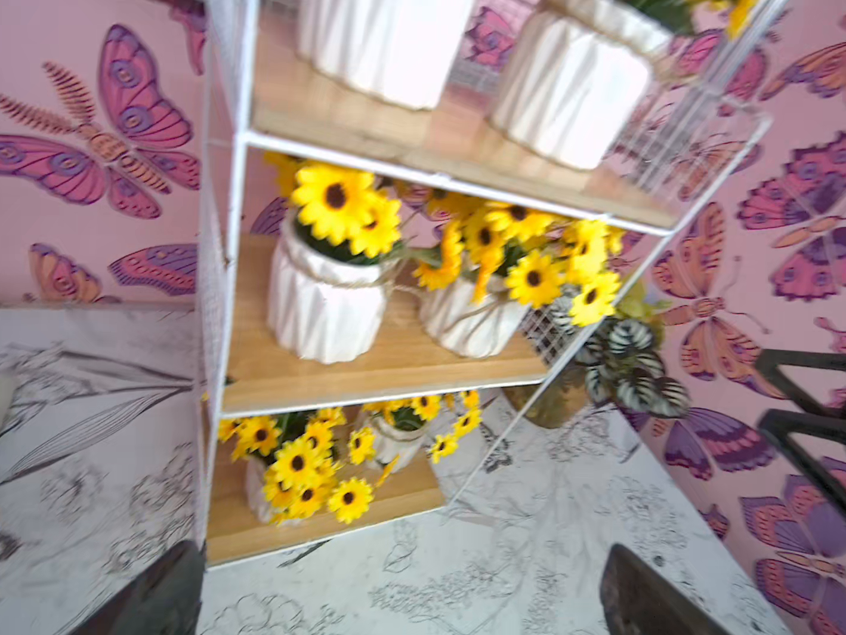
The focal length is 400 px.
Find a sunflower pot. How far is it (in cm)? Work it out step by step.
Position in the image: (579, 70)
Edges: (515, 45), (634, 106)
Span in the image = √((634 − 515)² + (106 − 45)²) = 134 px
Physical span ≈ 8.3 cm
Depth = focal length × physical span ÷ span in the image = 400 × 8.3 ÷ 134 = 24.8 cm
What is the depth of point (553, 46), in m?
0.24
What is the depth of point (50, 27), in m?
0.40
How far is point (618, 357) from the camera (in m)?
0.51
